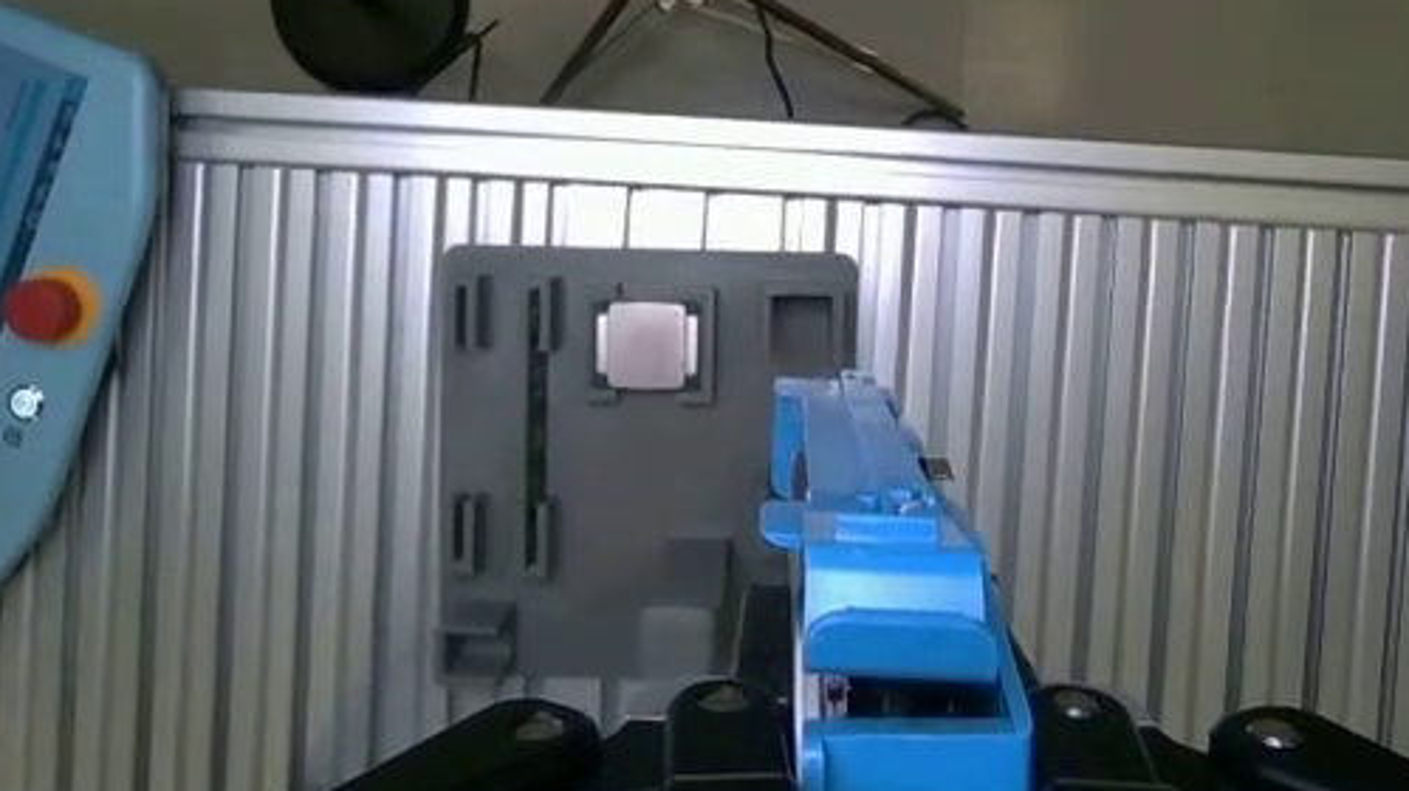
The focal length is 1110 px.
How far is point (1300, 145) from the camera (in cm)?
136.4
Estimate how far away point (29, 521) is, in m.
0.526
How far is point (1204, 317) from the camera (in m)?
0.560
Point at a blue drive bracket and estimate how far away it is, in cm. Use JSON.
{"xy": [913, 710], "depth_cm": 10.5}
